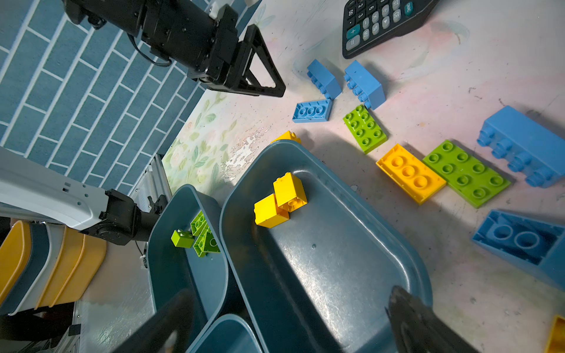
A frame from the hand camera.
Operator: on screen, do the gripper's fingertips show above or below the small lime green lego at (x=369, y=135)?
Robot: Below
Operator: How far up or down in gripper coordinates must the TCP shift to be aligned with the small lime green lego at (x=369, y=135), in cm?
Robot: Up: 2.4 cm
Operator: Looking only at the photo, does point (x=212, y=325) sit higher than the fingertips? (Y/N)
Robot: N
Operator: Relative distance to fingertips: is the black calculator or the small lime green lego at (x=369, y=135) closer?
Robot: The small lime green lego
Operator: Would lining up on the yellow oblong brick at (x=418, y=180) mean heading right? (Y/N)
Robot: Y
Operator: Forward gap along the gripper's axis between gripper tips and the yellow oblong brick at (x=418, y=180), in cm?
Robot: 12.9 cm
